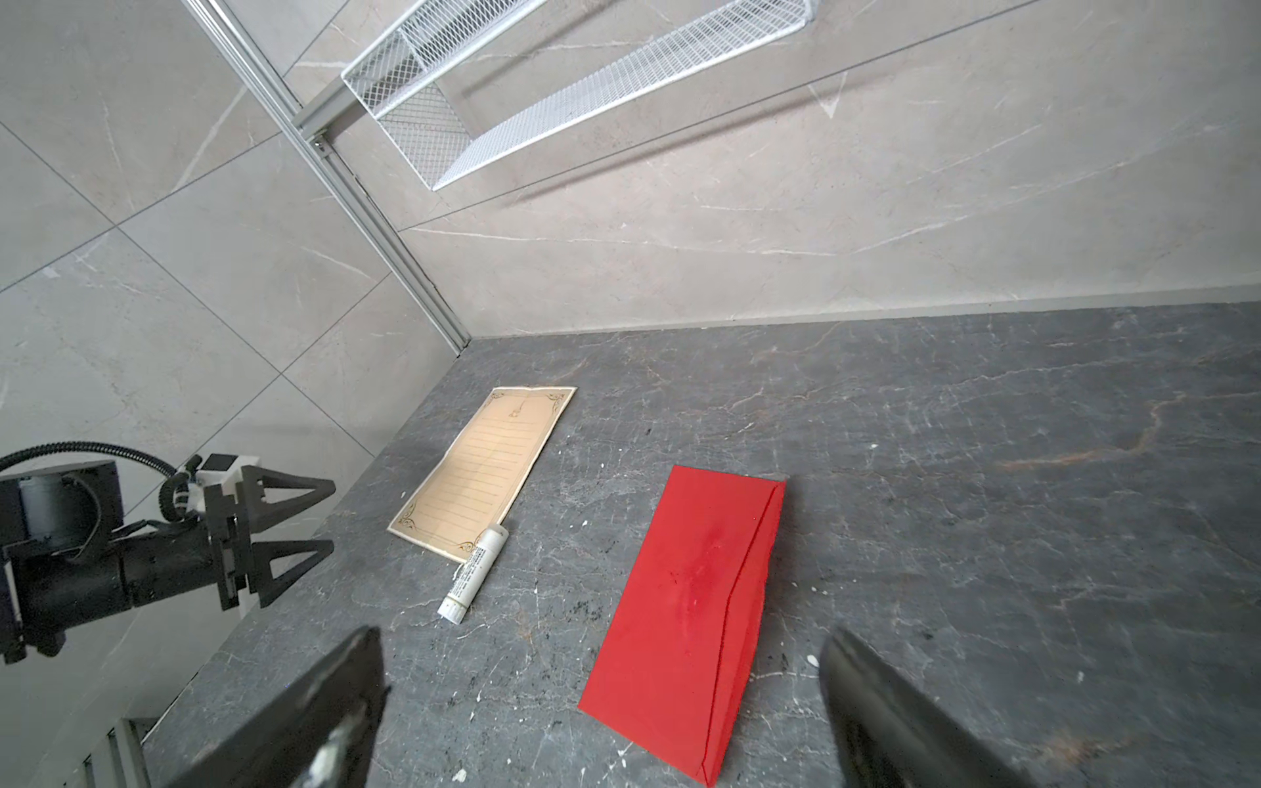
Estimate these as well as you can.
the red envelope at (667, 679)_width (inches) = 5
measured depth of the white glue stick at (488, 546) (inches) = 19
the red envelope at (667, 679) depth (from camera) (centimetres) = 33
